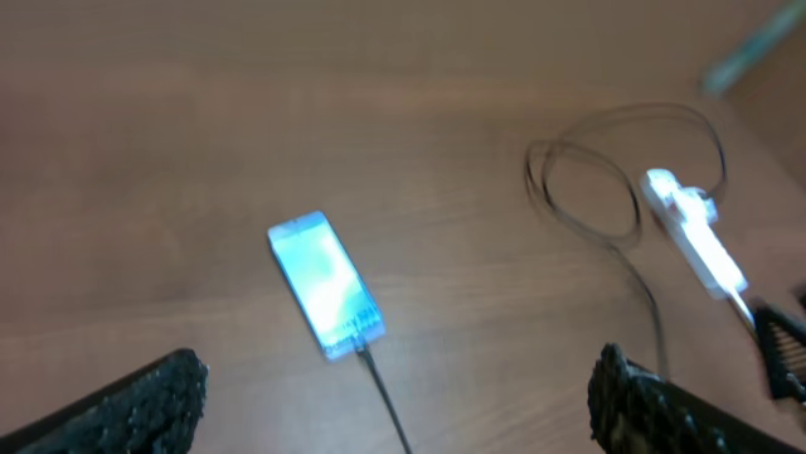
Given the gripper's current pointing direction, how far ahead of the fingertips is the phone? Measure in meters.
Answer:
0.313 m
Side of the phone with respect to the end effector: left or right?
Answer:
Left
